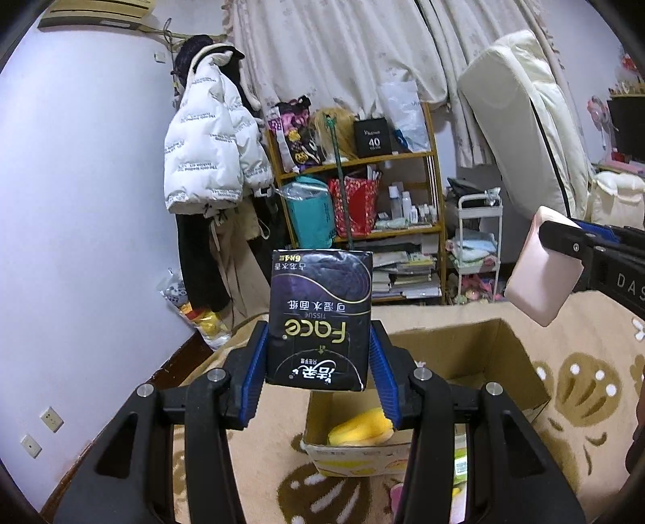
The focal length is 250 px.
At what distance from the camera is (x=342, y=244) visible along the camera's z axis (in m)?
1.111

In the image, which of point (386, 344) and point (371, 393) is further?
point (371, 393)

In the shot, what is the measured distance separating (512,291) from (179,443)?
18.52 inches

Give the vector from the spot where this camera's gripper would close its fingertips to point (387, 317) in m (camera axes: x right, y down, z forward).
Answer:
(0.146, 0.080, 0.379)

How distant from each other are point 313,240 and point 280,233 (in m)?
0.232

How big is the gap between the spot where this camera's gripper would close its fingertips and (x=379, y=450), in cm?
13.2

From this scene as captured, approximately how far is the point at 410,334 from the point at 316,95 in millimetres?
1190

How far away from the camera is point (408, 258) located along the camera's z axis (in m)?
1.105

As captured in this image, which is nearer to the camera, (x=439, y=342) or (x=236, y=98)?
(x=439, y=342)

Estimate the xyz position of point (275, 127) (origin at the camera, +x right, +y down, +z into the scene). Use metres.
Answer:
(-0.184, -0.574, 0.931)

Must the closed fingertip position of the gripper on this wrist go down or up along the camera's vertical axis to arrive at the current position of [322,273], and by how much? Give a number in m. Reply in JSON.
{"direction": "up", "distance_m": 0.030}

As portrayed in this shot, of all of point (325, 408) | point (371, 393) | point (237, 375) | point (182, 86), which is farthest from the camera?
point (182, 86)

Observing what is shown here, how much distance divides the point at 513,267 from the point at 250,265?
4.906ft

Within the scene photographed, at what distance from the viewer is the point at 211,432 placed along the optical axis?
0.160ft

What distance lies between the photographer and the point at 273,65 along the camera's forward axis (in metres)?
1.003

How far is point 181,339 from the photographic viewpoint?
1.112 metres

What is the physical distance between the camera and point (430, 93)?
2.906ft

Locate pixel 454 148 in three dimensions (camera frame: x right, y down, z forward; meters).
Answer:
(0.701, -0.592, 1.052)

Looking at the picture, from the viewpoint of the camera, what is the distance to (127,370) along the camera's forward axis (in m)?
0.788

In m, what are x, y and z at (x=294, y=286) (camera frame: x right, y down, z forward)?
(-0.011, 0.010, 0.109)

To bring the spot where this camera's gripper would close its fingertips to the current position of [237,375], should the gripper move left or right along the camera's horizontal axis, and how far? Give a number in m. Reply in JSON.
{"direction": "left", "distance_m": 0.028}

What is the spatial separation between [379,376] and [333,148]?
1.039 metres

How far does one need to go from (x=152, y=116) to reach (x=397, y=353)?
149.6 centimetres

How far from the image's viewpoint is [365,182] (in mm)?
975

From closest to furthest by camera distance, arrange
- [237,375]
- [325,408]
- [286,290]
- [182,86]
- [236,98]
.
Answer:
[237,375]
[286,290]
[325,408]
[236,98]
[182,86]

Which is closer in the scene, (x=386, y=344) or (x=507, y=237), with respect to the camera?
(x=386, y=344)

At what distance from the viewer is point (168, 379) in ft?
3.211
